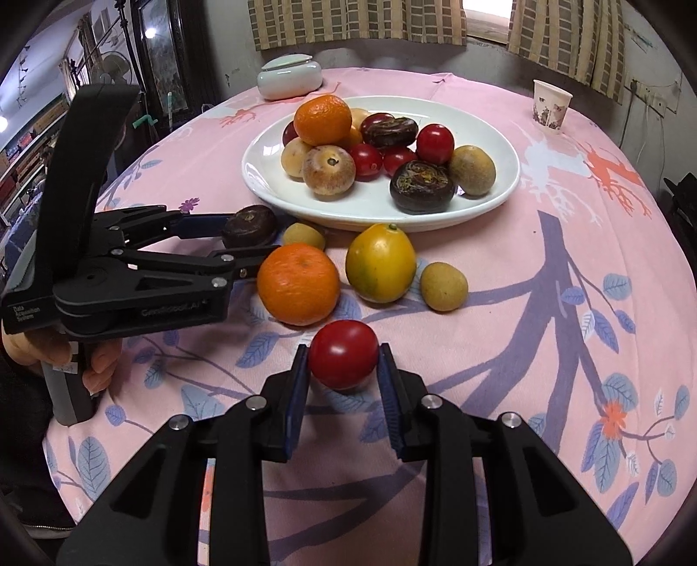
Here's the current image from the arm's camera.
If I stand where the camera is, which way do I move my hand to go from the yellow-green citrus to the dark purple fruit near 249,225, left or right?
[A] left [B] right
[A]
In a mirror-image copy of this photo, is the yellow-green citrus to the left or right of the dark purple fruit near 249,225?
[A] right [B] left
[B]
